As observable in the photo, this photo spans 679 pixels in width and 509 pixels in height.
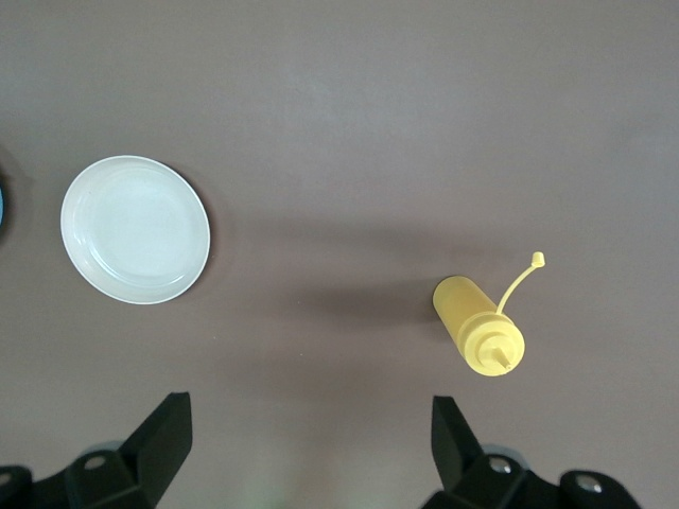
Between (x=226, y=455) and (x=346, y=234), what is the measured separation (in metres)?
0.39

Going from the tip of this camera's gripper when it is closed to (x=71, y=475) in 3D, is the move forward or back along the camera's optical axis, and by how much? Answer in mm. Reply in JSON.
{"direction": "back", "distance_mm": 62}

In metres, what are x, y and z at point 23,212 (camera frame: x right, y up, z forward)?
(-0.434, 0.059, 0.554)

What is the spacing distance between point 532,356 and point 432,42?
44.3cm

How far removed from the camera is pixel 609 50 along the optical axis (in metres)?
0.49

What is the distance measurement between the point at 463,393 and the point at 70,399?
58.6 cm

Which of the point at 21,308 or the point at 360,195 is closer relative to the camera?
the point at 360,195

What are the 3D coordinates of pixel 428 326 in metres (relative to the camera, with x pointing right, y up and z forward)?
(0.120, -0.098, 0.575)

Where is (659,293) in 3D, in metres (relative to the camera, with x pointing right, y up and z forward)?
(0.434, -0.051, 0.556)

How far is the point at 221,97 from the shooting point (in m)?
0.52

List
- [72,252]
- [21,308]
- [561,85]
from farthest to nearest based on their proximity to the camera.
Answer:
[21,308] → [72,252] → [561,85]

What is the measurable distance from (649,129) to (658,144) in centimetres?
2.3

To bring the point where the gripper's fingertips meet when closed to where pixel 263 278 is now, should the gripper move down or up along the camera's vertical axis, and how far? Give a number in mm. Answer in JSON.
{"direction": "up", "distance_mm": 29}

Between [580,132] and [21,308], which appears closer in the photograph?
[580,132]

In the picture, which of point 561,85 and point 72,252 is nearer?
point 561,85

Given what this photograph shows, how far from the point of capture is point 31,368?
60.4cm

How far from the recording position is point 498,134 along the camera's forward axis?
51.8 cm

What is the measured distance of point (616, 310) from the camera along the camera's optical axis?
56.3 centimetres

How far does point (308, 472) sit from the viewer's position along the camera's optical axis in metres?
0.63

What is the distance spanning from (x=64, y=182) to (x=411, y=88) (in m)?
0.47

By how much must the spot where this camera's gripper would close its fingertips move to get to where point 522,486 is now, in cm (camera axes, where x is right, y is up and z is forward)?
(5.4, 0.4, -6.6)

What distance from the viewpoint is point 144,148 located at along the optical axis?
533 mm

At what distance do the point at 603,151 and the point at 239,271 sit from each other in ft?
1.64

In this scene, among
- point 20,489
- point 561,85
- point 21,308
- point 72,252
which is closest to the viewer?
point 20,489

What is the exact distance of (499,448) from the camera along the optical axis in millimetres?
613

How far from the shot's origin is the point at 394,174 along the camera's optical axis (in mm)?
533

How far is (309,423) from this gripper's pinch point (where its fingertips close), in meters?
0.49
